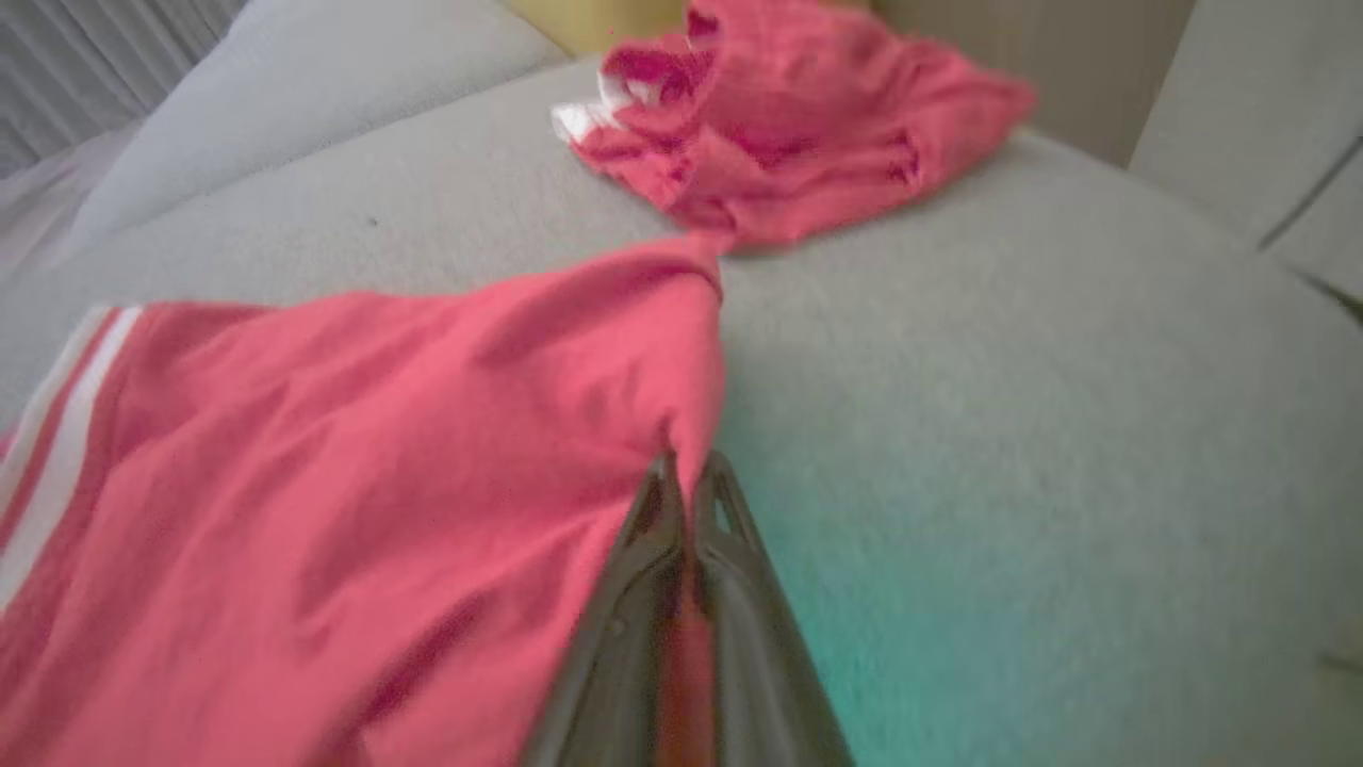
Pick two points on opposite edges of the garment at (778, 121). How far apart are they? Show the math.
Actual size ~ 20.1 cm
Opposite edges: (554, 121), (1018, 121)
Apparent size = 1018 - 554 = 464 px
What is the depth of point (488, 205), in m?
0.238
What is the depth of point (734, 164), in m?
0.184
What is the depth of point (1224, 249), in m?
0.161
